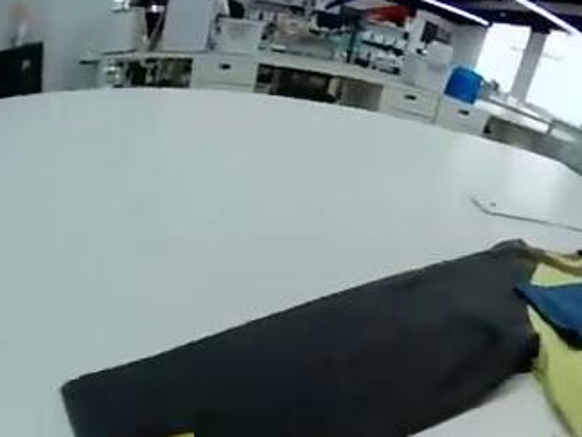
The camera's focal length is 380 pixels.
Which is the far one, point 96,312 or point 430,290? point 430,290
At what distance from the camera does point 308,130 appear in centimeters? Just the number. 70.4
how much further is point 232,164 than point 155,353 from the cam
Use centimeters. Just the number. 28.5
